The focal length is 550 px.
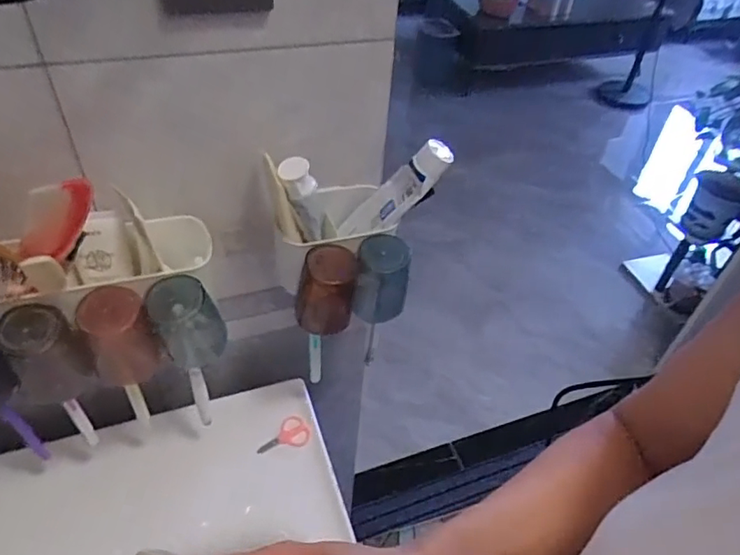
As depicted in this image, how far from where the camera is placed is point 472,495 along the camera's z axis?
1434 millimetres

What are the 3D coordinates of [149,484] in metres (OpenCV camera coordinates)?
(-0.262, 0.247, 0.665)

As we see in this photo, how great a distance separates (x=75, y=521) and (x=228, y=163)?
1.430 ft

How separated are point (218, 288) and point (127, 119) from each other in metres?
0.23

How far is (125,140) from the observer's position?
1.654 ft

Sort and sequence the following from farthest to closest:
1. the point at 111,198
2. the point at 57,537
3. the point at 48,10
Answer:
the point at 57,537, the point at 111,198, the point at 48,10

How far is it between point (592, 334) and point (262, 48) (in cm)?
179.0

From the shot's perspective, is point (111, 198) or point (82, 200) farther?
point (111, 198)

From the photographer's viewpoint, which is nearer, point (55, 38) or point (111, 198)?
point (55, 38)

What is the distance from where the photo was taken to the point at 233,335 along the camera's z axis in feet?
2.38

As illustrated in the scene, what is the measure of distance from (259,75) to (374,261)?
20.7 cm

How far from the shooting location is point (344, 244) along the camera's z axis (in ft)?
1.86

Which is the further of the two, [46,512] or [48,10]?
[46,512]

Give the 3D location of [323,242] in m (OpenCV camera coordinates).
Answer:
(-0.046, -0.035, 0.561)

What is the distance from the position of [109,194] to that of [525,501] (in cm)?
44.7

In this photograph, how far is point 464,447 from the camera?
5.104 feet

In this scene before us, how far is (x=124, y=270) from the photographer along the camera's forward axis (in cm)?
54.7

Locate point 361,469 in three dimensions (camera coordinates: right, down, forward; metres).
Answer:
(-0.022, 0.516, 1.484)

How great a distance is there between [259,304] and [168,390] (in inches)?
6.03

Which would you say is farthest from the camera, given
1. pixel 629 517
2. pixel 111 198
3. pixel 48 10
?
pixel 111 198

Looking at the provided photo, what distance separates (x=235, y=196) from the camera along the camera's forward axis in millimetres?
583

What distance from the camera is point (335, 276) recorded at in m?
0.54

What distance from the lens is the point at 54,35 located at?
0.42 meters
